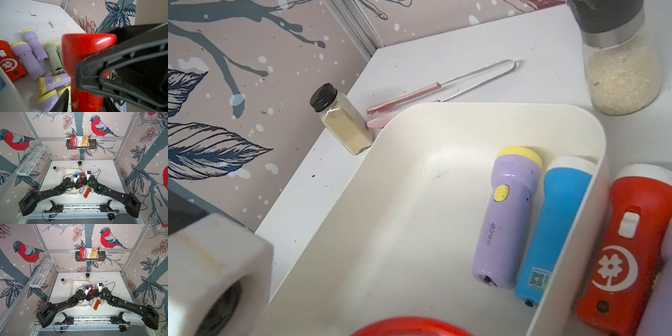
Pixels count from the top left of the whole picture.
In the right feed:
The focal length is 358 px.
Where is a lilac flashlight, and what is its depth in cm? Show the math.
Location: (507, 215)
Endpoints: (491, 284), (522, 147)
Apparent size = √((522 - 491)² + (284 - 147)²) = 140 px
True size ≈ 12.0 cm
Distance = focal length × true size / apparent size = 358 × 12.0 / 140 = 30.7 cm
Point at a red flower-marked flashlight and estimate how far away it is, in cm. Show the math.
Location: (624, 247)
Endpoints: (596, 328), (658, 167)
Apparent size = √((658 - 596)² + (328 - 167)²) = 173 px
True size ≈ 11.6 cm
Distance = focal length × true size / apparent size = 358 × 11.6 / 173 = 24.0 cm
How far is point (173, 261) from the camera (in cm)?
8.0
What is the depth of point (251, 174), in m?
0.675
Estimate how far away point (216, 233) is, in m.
0.091
